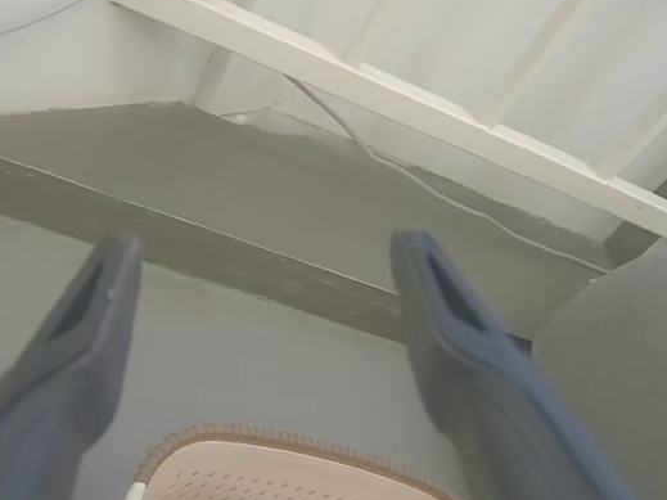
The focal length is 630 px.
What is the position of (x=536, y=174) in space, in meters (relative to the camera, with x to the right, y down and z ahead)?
(0.274, -0.105, 0.873)

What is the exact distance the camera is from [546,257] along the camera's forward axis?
1077 millimetres

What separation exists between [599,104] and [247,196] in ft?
2.217

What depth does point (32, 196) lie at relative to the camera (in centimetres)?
66.5

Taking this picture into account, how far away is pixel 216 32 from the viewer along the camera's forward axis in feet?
2.265

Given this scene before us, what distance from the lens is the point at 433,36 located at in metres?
1.006

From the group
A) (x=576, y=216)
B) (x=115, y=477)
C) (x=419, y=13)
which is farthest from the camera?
(x=576, y=216)

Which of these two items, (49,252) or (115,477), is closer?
(115,477)

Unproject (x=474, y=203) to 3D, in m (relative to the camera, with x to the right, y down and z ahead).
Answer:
(0.238, -0.081, 1.088)

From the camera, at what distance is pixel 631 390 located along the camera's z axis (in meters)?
0.654

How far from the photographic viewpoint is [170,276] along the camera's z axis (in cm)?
74.1

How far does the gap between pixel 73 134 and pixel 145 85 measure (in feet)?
0.453

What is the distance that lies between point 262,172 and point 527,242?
48.6cm

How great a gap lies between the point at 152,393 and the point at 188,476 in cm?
17.0

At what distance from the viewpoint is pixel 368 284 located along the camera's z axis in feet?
2.613

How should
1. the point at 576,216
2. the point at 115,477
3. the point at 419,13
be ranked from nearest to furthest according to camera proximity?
the point at 115,477 → the point at 419,13 → the point at 576,216

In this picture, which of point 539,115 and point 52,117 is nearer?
point 52,117

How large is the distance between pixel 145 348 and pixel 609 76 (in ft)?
2.867

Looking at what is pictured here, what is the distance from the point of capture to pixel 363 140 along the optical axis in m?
1.010

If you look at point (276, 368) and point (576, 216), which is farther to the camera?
point (576, 216)

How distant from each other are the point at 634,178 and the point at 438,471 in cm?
73.6

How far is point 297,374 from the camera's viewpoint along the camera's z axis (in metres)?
0.735

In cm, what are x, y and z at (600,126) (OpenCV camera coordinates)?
(47.3, -22.1, 113.6)
